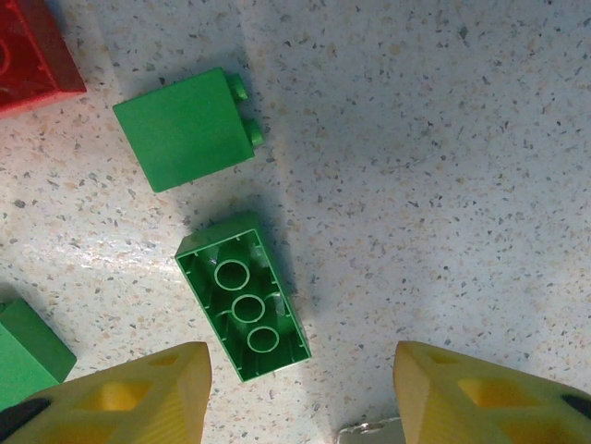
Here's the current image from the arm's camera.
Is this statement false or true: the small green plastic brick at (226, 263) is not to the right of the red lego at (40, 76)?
false
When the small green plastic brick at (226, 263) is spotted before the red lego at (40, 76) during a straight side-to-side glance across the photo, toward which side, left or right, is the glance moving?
left
